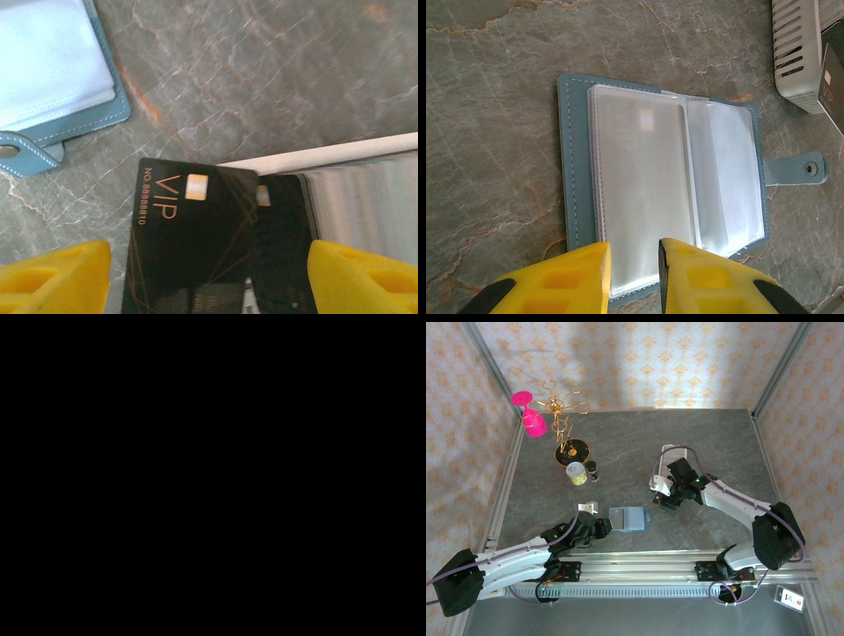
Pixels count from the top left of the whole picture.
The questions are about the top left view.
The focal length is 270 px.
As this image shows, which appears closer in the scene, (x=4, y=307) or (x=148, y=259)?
(x=4, y=307)

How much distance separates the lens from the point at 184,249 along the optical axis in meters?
0.120

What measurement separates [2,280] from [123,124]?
102mm

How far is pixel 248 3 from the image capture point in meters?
0.170

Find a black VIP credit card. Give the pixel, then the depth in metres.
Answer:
[186,216], 0.120 metres

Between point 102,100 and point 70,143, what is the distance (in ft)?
0.100

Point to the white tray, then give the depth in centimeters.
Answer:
(333,154), 13.4 centimeters

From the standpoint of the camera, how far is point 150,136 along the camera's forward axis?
0.160 meters

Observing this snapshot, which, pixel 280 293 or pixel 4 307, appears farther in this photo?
pixel 280 293

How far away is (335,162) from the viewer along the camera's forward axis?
135 millimetres

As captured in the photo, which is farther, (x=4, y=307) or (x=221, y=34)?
(x=221, y=34)

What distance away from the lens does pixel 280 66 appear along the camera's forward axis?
174 millimetres

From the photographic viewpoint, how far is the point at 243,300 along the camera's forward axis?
0.127m

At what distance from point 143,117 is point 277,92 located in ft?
0.277

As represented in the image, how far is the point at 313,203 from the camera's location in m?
0.117

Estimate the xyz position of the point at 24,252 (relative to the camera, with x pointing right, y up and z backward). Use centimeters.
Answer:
(-9.9, -5.2, -14.8)

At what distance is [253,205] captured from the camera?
0.127 m

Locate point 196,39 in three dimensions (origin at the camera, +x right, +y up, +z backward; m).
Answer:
(-0.007, 0.071, -0.164)

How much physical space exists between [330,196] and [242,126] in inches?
2.75
